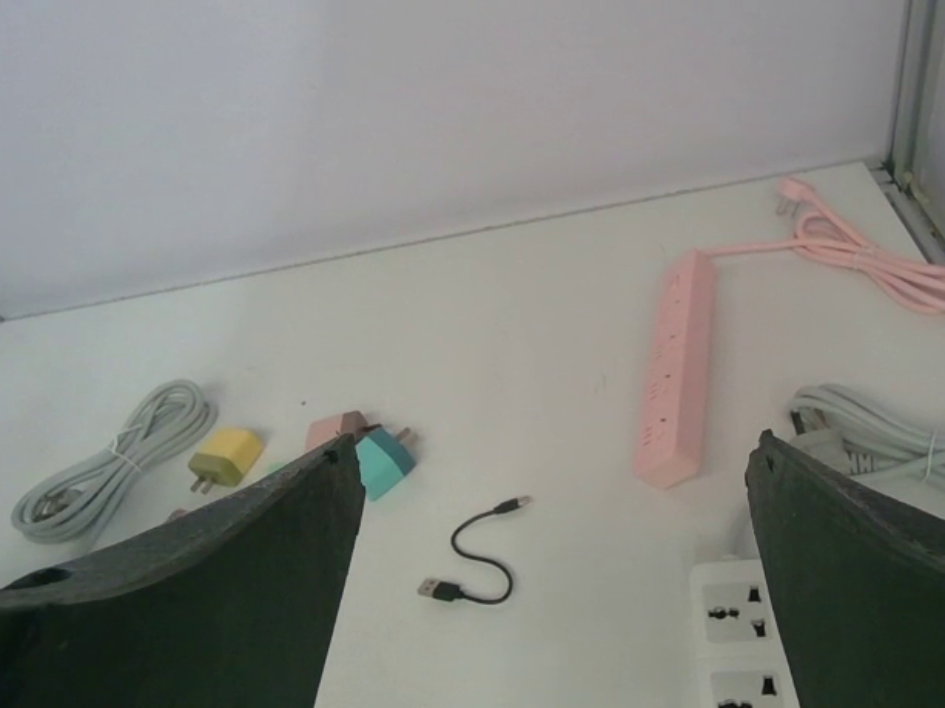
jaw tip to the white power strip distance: 25.3 cm
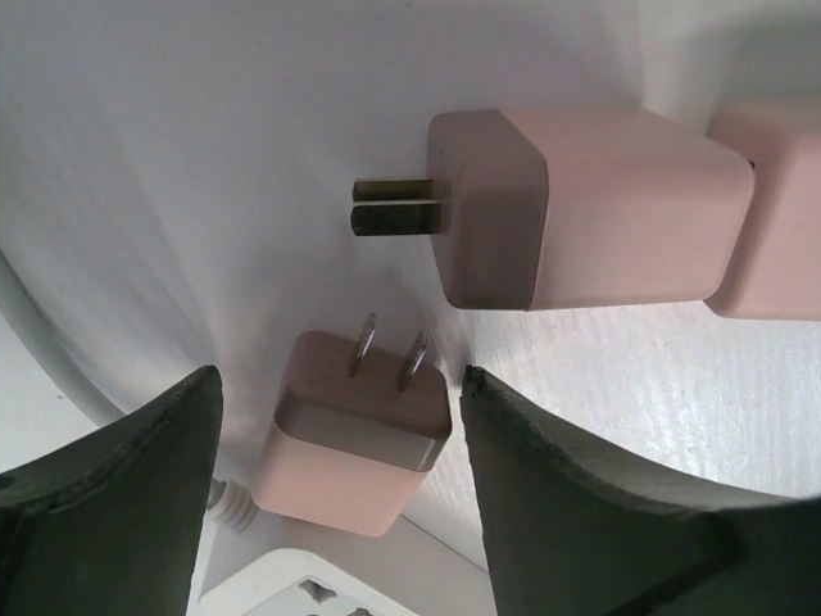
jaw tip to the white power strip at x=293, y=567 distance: 5.5 cm
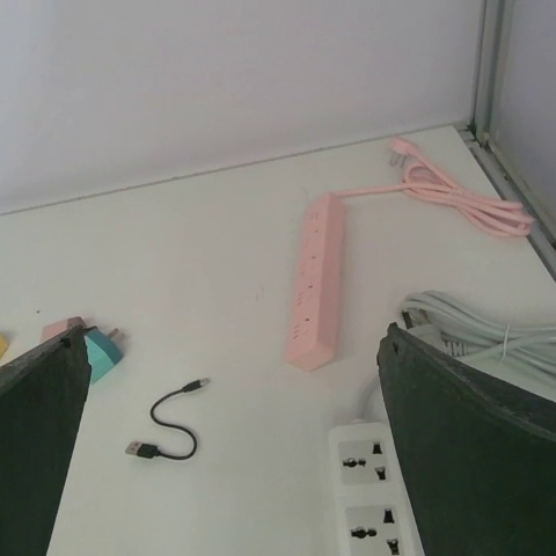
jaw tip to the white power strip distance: 25.4 cm
